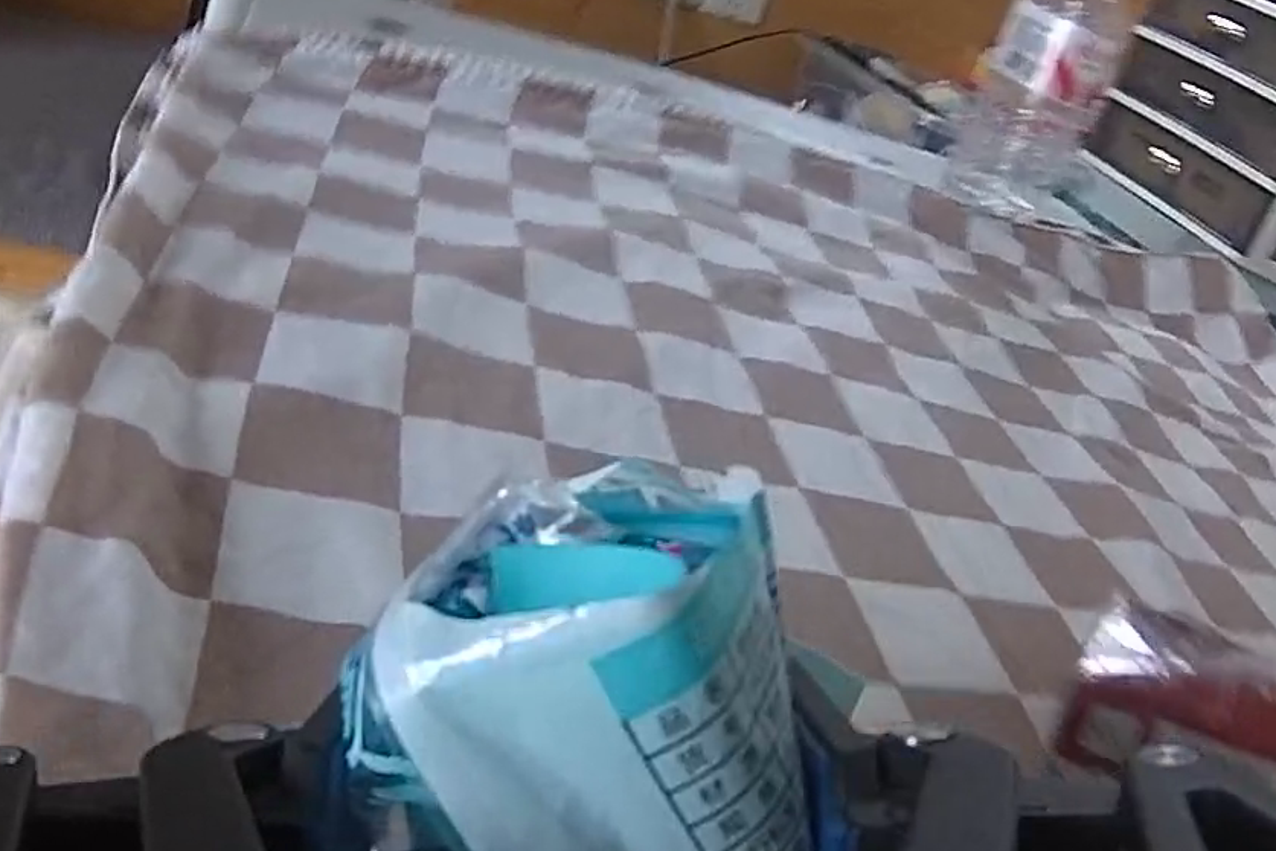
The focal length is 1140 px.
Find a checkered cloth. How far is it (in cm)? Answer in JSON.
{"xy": [738, 284], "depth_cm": 45.8}
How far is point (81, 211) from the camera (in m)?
0.843
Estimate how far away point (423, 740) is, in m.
0.101
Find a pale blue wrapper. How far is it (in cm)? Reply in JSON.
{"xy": [616, 726], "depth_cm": 9.9}
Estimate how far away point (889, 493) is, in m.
0.347
